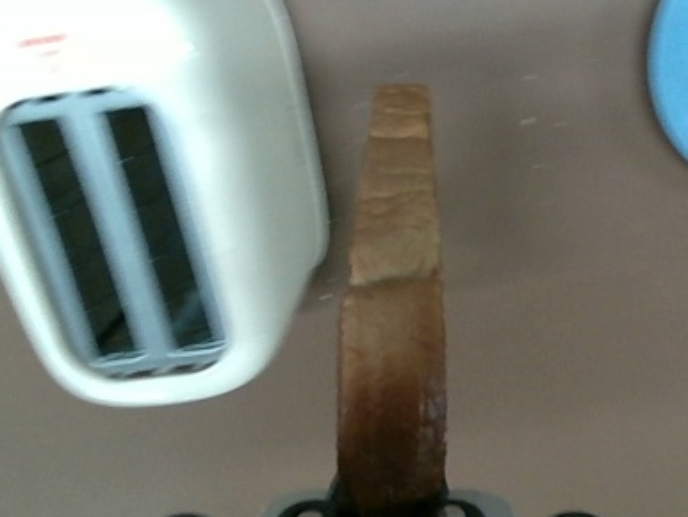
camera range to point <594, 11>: 41.7 cm
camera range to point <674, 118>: 42.1 cm
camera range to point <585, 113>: 44.6 cm
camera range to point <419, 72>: 44.9 cm
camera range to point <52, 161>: 34.2 cm
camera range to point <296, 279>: 41.1 cm
